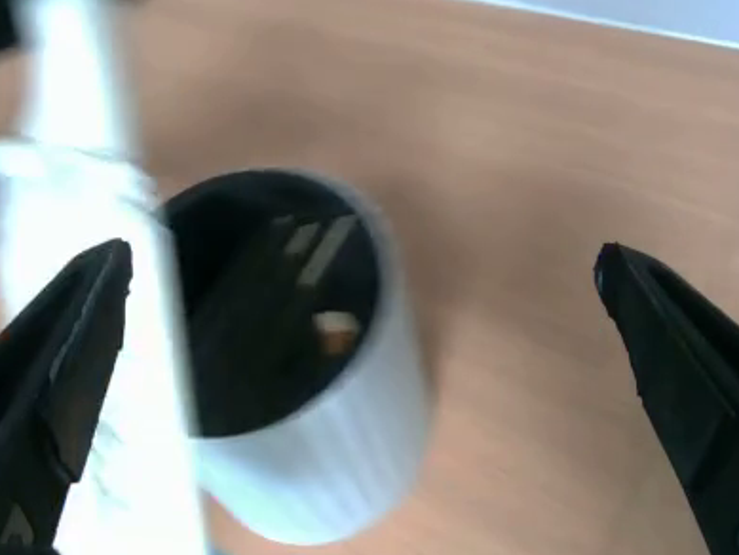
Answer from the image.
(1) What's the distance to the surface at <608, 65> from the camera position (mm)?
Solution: 581 mm
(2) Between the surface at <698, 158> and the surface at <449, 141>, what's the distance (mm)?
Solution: 197 mm
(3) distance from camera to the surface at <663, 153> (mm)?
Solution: 518 mm
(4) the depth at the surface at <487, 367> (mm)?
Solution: 443 mm
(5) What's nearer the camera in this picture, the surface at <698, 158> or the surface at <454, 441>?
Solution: the surface at <454, 441>
